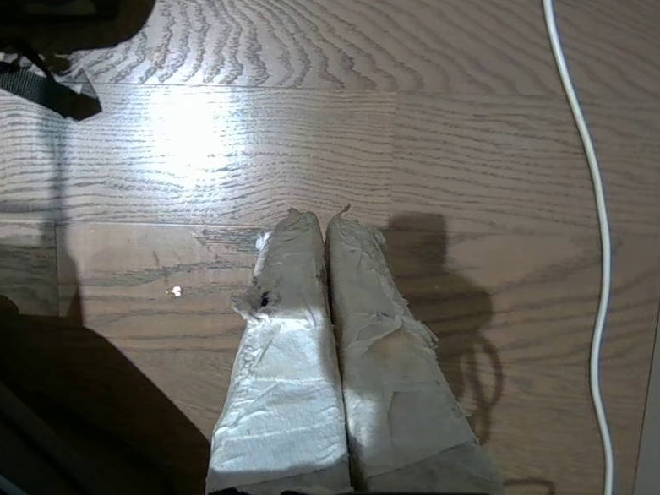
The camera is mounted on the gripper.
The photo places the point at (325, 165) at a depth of 53.0 centimetres.
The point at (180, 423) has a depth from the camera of 55.0 centimetres.
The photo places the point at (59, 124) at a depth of 50.3 centimetres.
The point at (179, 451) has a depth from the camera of 55.5 centimetres.
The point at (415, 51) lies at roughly 52.4 centimetres from the camera.
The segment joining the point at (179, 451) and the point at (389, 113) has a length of 40.3 centimetres.
